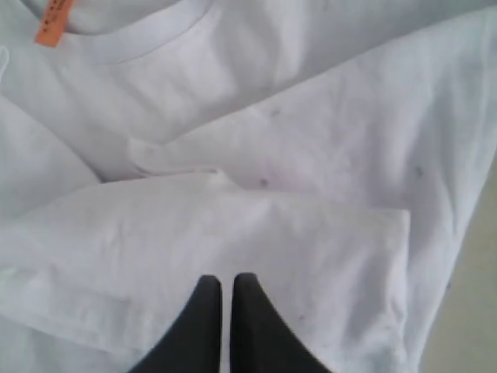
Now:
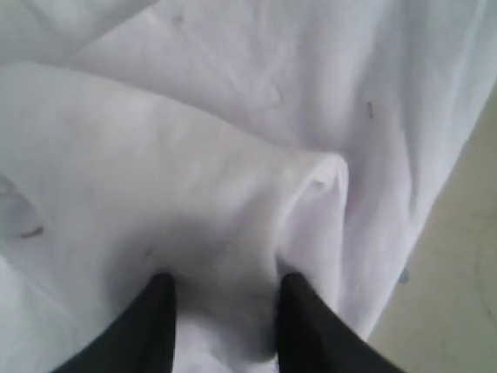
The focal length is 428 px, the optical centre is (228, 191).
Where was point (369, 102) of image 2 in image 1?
[418, 165]
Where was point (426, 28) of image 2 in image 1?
[452, 121]
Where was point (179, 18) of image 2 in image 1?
[275, 113]
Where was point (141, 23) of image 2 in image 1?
[244, 116]
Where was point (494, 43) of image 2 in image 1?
[493, 130]
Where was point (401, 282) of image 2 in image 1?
[448, 289]
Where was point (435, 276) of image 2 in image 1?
[471, 282]
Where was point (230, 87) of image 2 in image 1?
[314, 158]
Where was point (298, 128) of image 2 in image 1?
[367, 184]
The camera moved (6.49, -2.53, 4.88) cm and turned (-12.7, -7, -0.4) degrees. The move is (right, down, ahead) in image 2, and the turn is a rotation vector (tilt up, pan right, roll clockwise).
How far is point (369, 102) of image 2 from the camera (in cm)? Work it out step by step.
Match in image 1: (418, 165)
Lens distortion: small
With the camera's turn undone = (418, 165) rotated by (12.7, 7, 0.4) degrees = (495, 63)
Parallax in x = 495 - 369 = 126 px
Pixels from centre = 495 - 228 = 267 px
Depth = (focal length * move right - pixels from centre * move ahead) / parallax = (428 * 6.49 - 267 * 4.88) / 126 = (2777.72 - 1302.96) / 126 = 1474.76 / 126 = 11.7 cm
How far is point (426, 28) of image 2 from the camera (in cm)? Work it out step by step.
Match in image 1: (452, 121)
Lens distortion: small
With the camera's turn undone = (452, 121) rotated by (12.7, 7, 0.4) degrees = (543, 10)
Parallax in x = 543 - 426 = 117 px
Pixels from centre = 543 - 228 = 315 px
Depth = (focal length * move right - pixels from centre * move ahead) / parallax = (428 * 6.49 - 315 * 4.88) / 117 = (2777.72 - 1537.2) / 117 = 1240.52 / 117 = 10.6 cm
